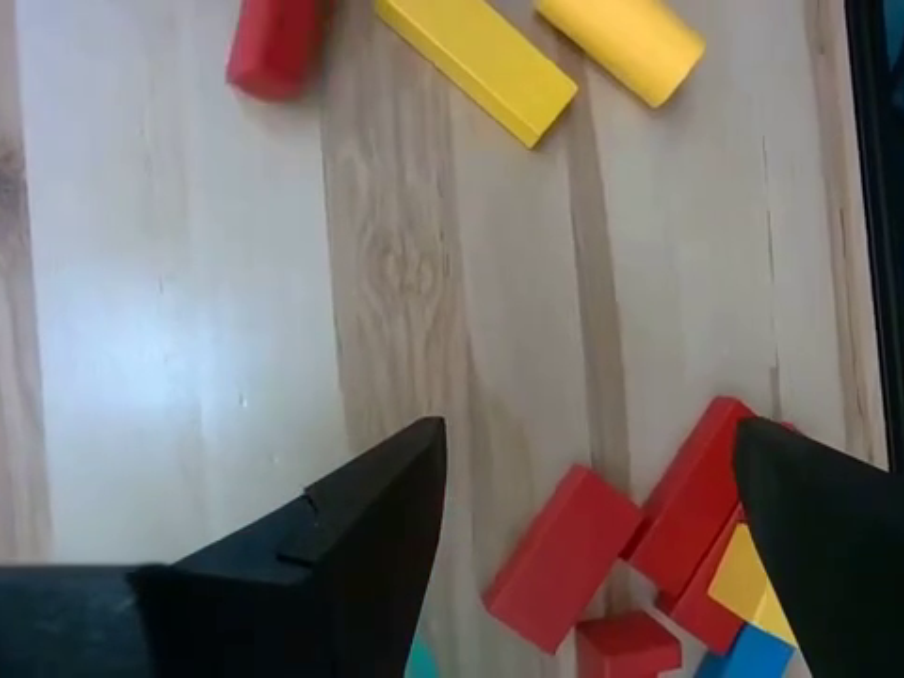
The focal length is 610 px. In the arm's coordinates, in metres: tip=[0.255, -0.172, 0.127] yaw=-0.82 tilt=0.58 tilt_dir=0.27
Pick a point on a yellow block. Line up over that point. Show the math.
Yellow block: pixel (456, 29)
Where the gripper would land: (467, 447)
Offset right in the image ≈ -0.011 m
Offset up in the image ≈ 0.142 m
Image right, in the arm's axes = (cos(yaw), sin(yaw)) = (cos(-0.82), sin(-0.82)) = (0.682, -0.731)
Image up, in the arm's axes = (-sin(yaw), cos(yaw)) = (0.731, 0.682)
Move = offset right × image right + offset up × image up = -0.011 × (0.682, -0.731) + 0.142 × (0.731, 0.682) = (0.096, 0.105) m
Target = tip + move = (0.255, -0.172) + (0.096, 0.105) = (0.351, -0.067) m
Distance to move = √(0.096² + 0.105²) = 0.142 m
Lined up already (within 0.02 m)? 0.142 ≥ 0.02, so no
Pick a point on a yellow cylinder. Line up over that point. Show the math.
Yellow cylinder: pixel (631, 34)
Where the gripper would land: (467, 447)
Offset right in the image ≈ 0.049 m
Offset up in the image ≈ 0.144 m
Image right, in the arm's axes = (cos(yaw), sin(yaw)) = (cos(-0.82), sin(-0.82)) = (0.682, -0.731)
Image up, in the arm's axes = (-sin(yaw), cos(yaw)) = (0.731, 0.682)
Move = offset right × image right + offset up × image up = 0.049 × (0.682, -0.731) + 0.144 × (0.731, 0.682) = (0.139, 0.062) m
Target = tip + move = (0.255, -0.172) + (0.139, 0.062) = (0.394, -0.110) m
Distance to move = √(0.139² + 0.062²) = 0.152 m
Lined up already (within 0.02 m)? 0.152 ≥ 0.02, so no
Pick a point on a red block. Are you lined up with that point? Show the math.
Red block: pixel (548, 581)
Where the gripper would land: (467, 447)
Offset right in the image ≈ 0.027 m
Offset up in the image ≈ -0.046 m
Image right, in the arm's axes = (cos(yaw), sin(yaw)) = (cos(-0.82), sin(-0.82)) = (0.682, -0.731)
Image up, in the arm's axes = (-sin(yaw), cos(yaw)) = (0.731, 0.682)
Move = offset right × image right + offset up × image up = 0.027 × (0.682, -0.731) + (-0.046) × (0.731, 0.682) = (-0.015, -0.051) m
Target = tip + move = (0.255, -0.172) + (-0.015, -0.051) = (0.240, -0.223) m
Distance to move = √((-0.015)² + (-0.051)²) = 0.053 m
Lined up (within 0.02 m)? 0.053 ≥ 0.02, so no
